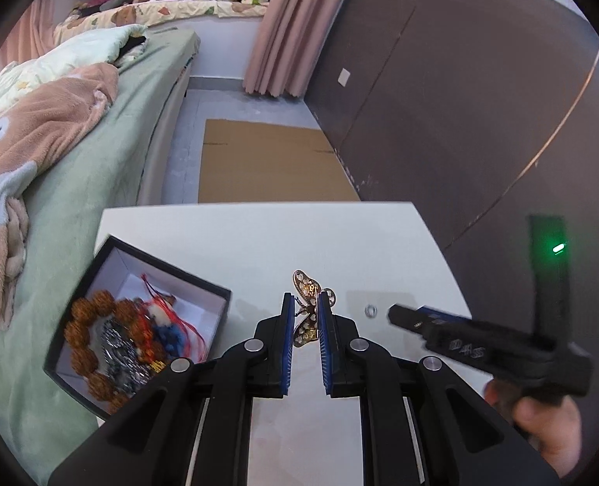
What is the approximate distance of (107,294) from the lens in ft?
0.412

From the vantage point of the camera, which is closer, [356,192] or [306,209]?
[306,209]

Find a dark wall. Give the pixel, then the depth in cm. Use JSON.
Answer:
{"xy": [479, 107], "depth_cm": 47.6}

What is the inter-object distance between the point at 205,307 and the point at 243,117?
4.271 ft

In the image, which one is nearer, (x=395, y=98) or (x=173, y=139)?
(x=395, y=98)

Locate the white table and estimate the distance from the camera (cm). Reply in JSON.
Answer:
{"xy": [265, 239], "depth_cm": 25.1}

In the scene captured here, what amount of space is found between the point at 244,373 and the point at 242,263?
6.79 inches

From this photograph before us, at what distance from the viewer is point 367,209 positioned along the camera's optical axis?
0.329 meters

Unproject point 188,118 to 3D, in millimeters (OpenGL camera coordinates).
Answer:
(-607, 674, -1072)

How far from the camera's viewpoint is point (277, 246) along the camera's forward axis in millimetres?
251

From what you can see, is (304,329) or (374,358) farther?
(304,329)

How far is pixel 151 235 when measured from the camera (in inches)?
8.25

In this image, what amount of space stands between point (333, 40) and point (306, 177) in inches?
39.80

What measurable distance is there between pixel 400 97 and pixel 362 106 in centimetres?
25.7

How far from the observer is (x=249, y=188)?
0.912 meters

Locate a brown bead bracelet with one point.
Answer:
(83, 336)

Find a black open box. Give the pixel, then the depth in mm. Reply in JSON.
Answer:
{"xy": [210, 297], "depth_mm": 163}

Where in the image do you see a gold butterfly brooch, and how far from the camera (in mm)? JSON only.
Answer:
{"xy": [310, 292], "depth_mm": 136}

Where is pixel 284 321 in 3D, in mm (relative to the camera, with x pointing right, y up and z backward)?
(-6, -31, -90)

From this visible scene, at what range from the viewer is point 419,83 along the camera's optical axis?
2.175ft

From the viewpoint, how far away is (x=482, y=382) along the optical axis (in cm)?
21.6

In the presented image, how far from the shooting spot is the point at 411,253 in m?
0.307
